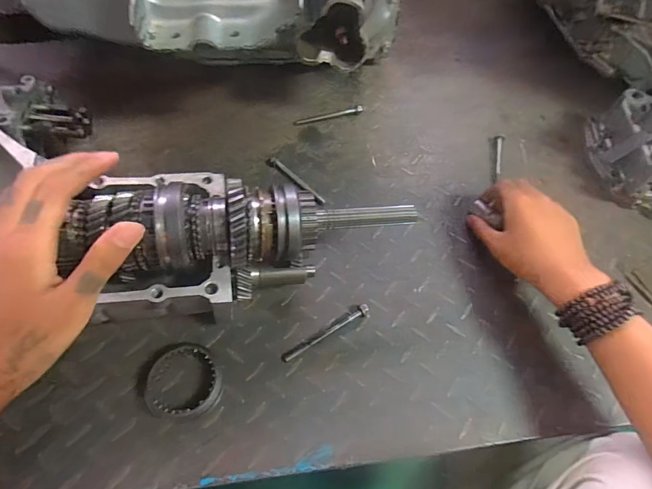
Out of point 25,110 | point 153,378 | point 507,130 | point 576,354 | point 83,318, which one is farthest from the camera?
point 507,130

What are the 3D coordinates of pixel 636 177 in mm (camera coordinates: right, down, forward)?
(410, -89, 510)

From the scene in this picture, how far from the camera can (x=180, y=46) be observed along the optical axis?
1.329 feet

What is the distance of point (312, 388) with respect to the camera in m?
0.388

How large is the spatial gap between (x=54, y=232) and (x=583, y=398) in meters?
0.495

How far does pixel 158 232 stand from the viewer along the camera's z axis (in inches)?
12.09

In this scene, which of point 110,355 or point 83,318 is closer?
point 83,318

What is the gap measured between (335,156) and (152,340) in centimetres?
33.7

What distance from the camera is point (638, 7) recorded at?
22.90 inches

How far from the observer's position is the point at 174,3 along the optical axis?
1.341ft

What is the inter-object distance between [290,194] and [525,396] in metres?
0.316

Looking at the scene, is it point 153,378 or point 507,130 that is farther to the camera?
point 507,130

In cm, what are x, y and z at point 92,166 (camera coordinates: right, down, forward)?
(-16.1, -5.4, 26.7)

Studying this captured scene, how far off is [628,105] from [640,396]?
0.411 metres

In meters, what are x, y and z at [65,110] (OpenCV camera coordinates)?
(-0.335, -0.172, 0.497)

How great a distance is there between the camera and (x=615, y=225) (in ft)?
1.678

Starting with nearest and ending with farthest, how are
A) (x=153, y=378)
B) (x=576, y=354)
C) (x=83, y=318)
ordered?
(x=83, y=318) → (x=153, y=378) → (x=576, y=354)

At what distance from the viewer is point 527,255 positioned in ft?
1.307

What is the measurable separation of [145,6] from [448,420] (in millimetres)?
519

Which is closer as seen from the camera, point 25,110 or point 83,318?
point 83,318

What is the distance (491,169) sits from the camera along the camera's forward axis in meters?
0.557

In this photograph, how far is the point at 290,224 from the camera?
331 mm

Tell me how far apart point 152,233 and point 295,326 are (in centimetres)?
18.5
